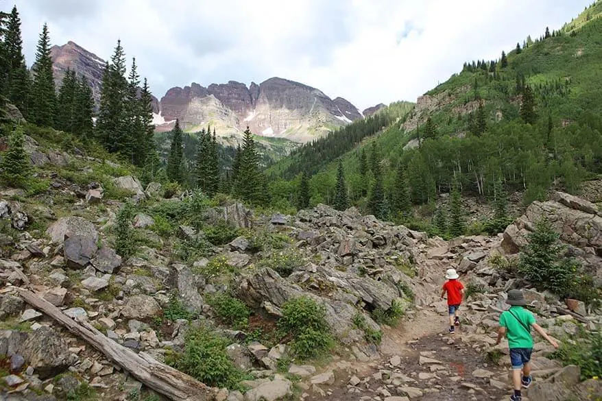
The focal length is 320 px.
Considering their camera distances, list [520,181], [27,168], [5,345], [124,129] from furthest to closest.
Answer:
[520,181]
[124,129]
[27,168]
[5,345]

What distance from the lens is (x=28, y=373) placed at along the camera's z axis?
620 centimetres

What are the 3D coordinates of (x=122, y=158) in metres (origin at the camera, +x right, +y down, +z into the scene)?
(-21.92, -5.22, 39.56)

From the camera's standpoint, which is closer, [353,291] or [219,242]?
[353,291]

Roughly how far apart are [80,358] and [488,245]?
2615 cm

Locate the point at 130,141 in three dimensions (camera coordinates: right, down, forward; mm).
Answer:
(-22062, -7635, 41750)

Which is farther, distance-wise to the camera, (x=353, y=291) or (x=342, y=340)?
(x=353, y=291)

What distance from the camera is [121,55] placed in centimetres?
4859

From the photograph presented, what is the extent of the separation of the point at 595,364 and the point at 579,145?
275ft

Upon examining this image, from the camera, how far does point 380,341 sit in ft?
36.7

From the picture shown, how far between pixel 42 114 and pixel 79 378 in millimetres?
42629

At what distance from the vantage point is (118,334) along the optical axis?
8.64m

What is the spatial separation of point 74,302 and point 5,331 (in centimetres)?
276

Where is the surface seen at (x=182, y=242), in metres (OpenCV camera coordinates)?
(-6.21, 2.22, 16.84)

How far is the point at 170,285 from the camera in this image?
12.0 m

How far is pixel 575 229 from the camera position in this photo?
17.7 m

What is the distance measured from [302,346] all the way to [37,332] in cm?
633

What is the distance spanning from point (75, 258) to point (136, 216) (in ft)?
24.3

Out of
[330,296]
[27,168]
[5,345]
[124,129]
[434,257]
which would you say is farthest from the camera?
[124,129]

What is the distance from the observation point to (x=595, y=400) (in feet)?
17.2

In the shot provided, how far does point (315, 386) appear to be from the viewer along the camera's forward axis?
26.7 ft

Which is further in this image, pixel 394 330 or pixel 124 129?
pixel 124 129

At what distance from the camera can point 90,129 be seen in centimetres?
4450
